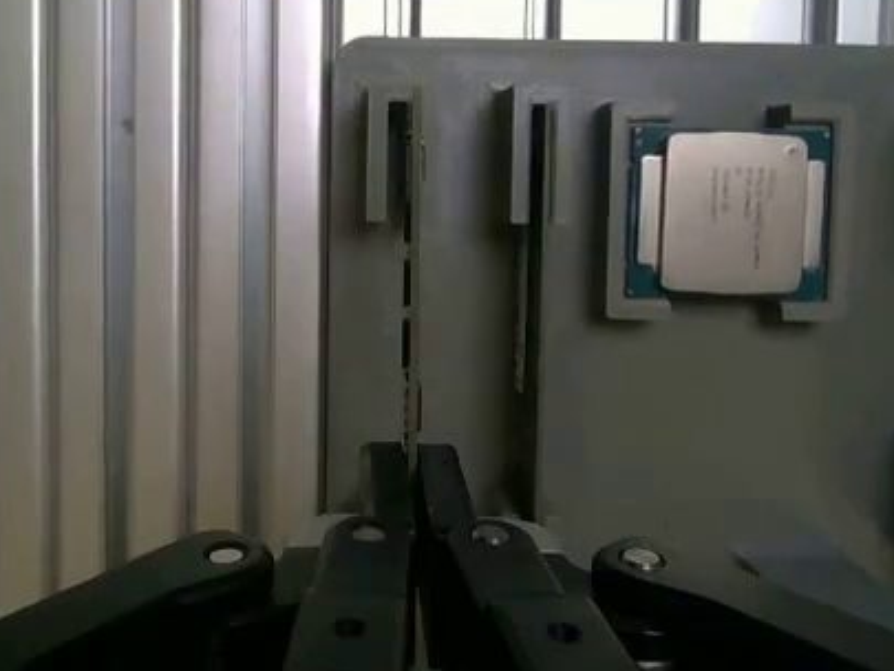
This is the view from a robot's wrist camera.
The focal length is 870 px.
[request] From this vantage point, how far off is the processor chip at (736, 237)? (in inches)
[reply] 8.9 inches
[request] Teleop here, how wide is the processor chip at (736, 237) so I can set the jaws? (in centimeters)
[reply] 3.9 centimeters
